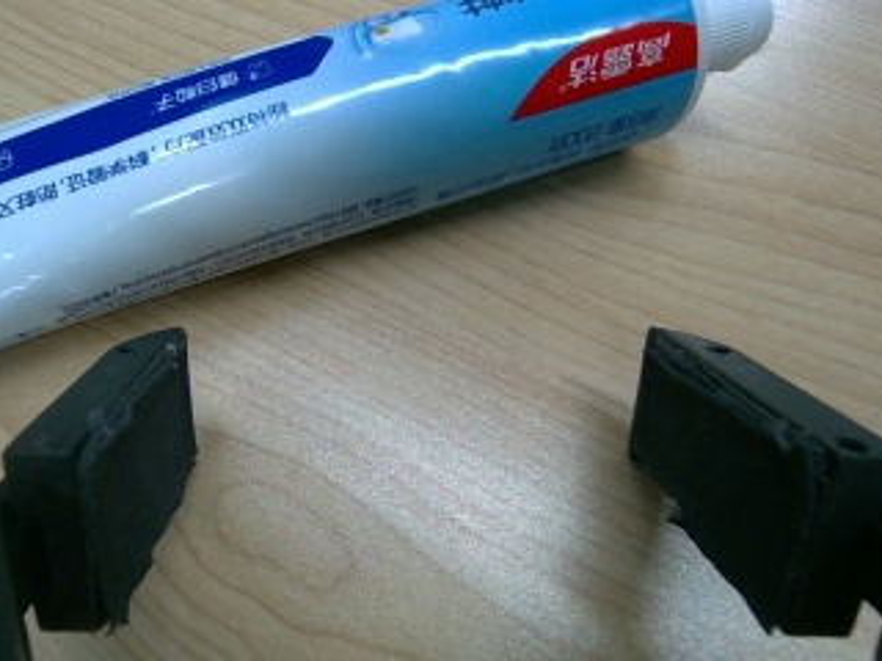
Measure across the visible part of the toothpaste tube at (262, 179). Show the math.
Real size ≈ 3.6 cm
Edge pixels: (224, 62), (287, 253)
Size in the image = √((287 − 224)² + (253 − 62)²) = 201 px
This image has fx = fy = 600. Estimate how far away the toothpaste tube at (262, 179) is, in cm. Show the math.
Depth = focal length × real size / size in the image = 600 × 3.6 / 201 = 10.7 cm
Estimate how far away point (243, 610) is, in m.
0.094
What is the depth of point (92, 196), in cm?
10.1
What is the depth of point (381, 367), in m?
0.114
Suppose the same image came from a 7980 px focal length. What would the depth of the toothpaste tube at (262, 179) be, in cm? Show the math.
Depth = focal length × real size / size in the image = 7980 × 3.6 / 201 = 142.9 cm
